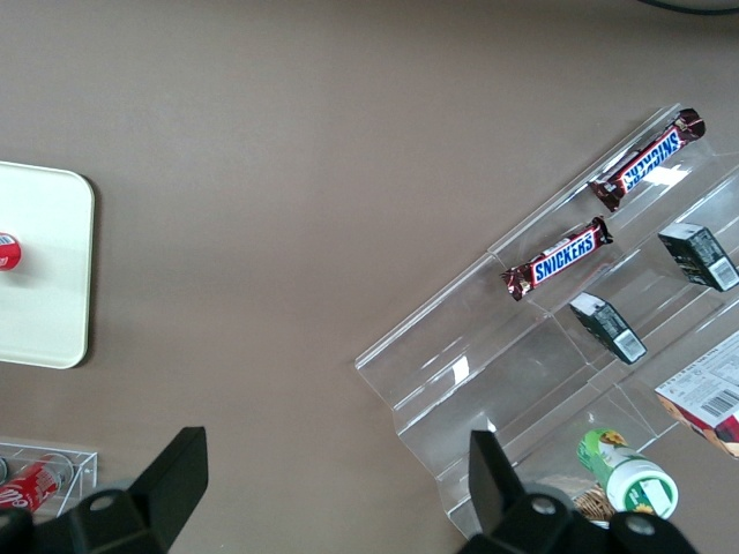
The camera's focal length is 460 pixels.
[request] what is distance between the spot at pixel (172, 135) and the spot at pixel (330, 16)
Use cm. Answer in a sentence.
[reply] The direct distance between the spot at pixel (172, 135) and the spot at pixel (330, 16) works out to 24.4 cm.
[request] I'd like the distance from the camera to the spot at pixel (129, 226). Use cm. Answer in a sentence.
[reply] From the viewpoint of this photo, the spot at pixel (129, 226) is 59.7 cm away.
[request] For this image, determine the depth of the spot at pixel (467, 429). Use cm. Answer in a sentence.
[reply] Along the camera's viewing axis, the spot at pixel (467, 429) is 61.9 cm out.
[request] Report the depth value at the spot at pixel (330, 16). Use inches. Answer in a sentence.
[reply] From where the picture was taken, the spot at pixel (330, 16) is about 21.9 in away.
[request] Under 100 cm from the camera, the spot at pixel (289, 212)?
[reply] Yes
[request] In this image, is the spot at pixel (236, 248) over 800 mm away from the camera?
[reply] No
